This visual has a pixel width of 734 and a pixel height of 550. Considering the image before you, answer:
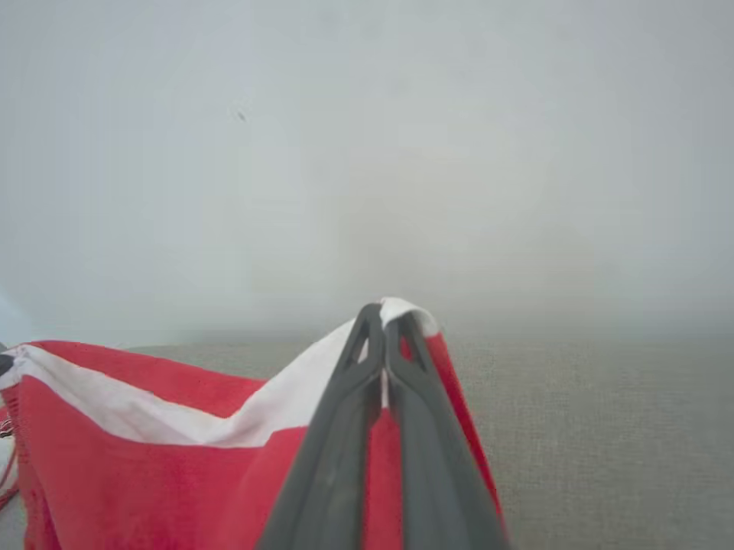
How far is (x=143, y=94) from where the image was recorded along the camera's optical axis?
48.9cm

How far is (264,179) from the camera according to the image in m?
0.493

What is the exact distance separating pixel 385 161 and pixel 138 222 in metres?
0.430

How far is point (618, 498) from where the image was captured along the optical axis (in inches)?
7.93

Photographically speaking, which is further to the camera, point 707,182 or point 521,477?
point 707,182

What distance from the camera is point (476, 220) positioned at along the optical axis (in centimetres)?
41.7

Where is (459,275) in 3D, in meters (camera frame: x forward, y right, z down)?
(0.462, 0.116, 0.000)

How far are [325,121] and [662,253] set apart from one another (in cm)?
38.1

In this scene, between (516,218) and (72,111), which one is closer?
(516,218)

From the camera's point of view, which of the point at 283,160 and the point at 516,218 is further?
the point at 283,160

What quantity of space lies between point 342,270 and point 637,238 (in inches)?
13.87

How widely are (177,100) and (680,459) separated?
598 mm

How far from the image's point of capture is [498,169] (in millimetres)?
381

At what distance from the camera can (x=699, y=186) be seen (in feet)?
1.043

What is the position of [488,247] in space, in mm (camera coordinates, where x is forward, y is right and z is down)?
(429, 141, -32)

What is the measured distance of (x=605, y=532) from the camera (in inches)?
7.45

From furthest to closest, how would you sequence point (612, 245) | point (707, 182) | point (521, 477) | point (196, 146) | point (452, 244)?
point (196, 146), point (452, 244), point (612, 245), point (707, 182), point (521, 477)

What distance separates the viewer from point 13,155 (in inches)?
25.28

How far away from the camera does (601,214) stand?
36.5 cm

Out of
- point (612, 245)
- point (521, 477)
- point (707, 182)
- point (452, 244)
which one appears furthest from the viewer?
point (452, 244)

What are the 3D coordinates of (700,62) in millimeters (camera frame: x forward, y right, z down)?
(279, 266, -172)

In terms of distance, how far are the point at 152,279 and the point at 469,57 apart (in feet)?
2.038

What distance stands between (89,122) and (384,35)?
0.434 meters
